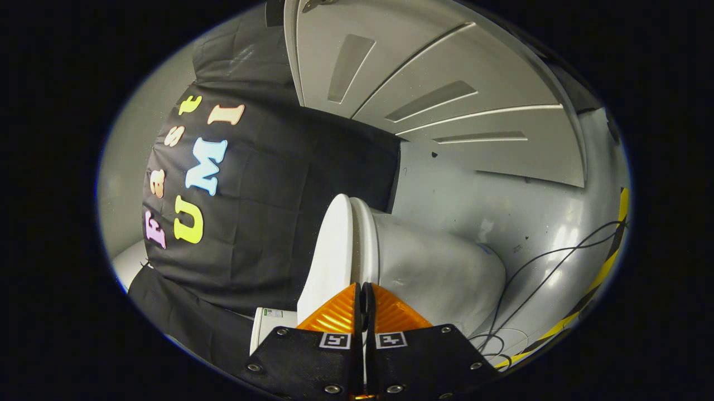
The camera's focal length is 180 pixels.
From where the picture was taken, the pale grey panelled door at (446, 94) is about seventeen centimetres away.
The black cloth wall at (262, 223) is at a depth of ninety-three centimetres.
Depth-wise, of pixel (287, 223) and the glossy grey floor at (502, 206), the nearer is the glossy grey floor at (502, 206).
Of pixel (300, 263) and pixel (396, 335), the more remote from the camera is pixel (300, 263).
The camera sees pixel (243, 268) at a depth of eighty-nine centimetres.
